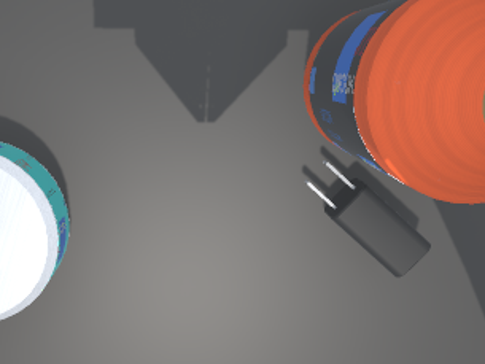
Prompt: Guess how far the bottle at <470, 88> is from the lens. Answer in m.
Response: ~0.169 m

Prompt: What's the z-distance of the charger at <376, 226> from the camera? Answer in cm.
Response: ~29.0 cm

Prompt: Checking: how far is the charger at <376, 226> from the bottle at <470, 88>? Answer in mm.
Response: ~129 mm

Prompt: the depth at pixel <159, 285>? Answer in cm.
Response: ~31.1 cm

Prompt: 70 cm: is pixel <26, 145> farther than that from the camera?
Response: no

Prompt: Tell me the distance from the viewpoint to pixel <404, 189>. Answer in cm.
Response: ~31.2 cm

